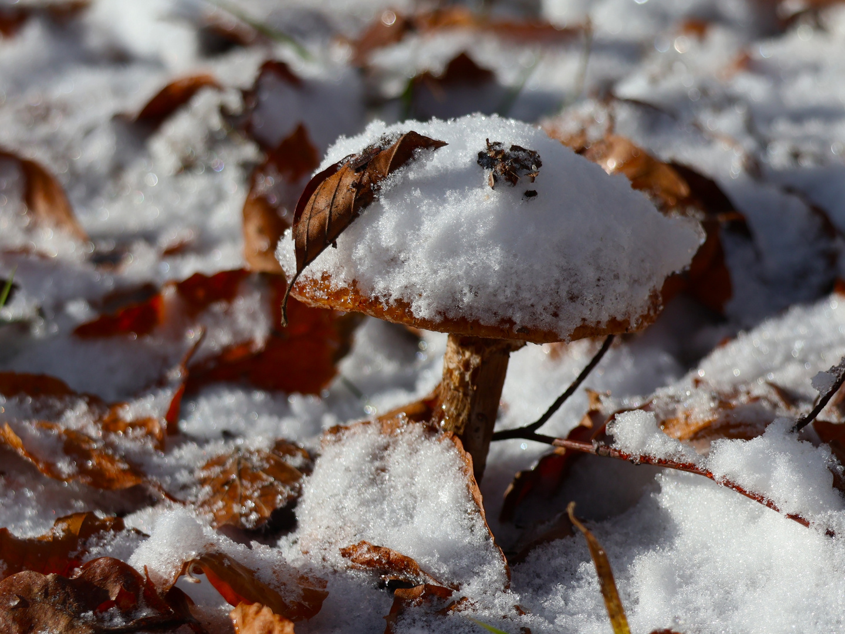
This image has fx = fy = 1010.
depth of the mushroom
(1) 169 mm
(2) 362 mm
1

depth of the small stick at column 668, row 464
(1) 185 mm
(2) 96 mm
1

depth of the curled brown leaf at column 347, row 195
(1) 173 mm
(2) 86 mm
1

